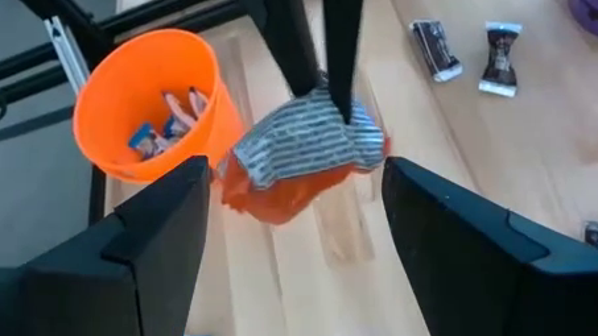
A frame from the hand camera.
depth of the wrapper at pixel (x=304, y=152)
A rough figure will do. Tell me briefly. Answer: It's 12 centimetres away.
